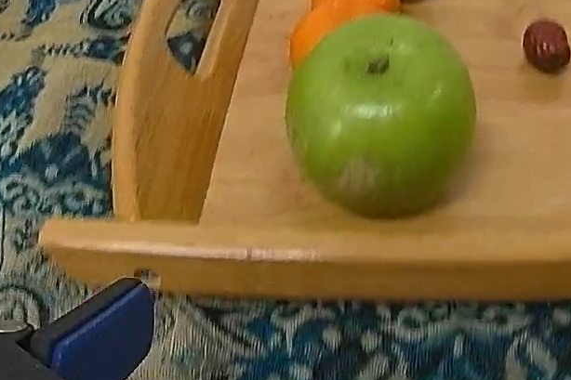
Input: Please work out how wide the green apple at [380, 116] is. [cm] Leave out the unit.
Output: 5.6
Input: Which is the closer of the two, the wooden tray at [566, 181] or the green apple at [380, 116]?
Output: green apple
